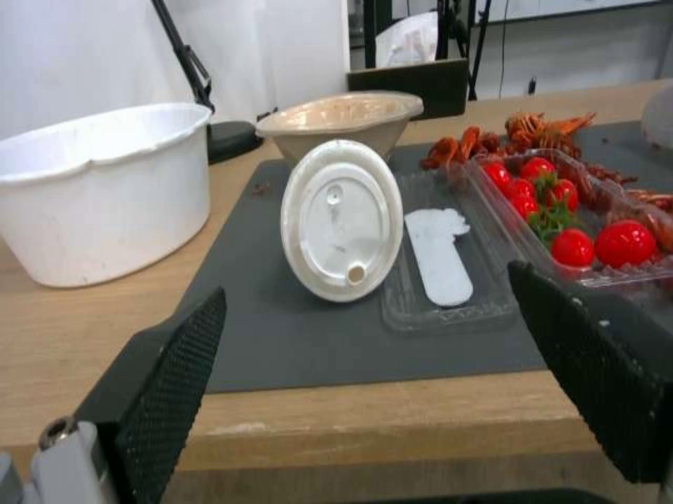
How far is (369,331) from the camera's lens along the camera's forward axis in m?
0.238

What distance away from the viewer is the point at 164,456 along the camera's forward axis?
8.2 cm

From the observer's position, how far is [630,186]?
0.363 metres

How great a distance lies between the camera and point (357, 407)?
194 millimetres

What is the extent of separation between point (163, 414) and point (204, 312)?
2.6 cm

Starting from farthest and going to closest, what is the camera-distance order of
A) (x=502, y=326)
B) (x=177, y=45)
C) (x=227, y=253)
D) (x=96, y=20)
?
(x=96, y=20) > (x=177, y=45) > (x=227, y=253) > (x=502, y=326)

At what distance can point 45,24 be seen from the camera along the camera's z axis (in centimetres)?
71.1

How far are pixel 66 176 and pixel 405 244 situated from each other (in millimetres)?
286

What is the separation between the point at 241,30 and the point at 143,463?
2.510 ft

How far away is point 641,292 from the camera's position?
21.9cm

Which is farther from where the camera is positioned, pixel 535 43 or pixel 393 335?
pixel 535 43

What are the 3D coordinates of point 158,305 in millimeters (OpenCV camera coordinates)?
(-155, 31, 297)

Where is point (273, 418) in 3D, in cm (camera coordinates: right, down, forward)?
(-3.6, 6.9, 19.5)

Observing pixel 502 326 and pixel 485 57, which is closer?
pixel 502 326

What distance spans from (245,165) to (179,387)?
51.4 centimetres

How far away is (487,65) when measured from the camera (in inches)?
101.73

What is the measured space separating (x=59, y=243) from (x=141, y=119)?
0.674ft

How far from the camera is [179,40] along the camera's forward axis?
61.9 centimetres

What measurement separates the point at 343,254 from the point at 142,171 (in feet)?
0.644

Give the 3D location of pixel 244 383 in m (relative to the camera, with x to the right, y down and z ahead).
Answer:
(-0.058, 0.060, 0.217)

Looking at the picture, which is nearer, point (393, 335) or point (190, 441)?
point (190, 441)

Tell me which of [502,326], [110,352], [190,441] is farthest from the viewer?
[110,352]

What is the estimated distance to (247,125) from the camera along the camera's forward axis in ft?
2.130
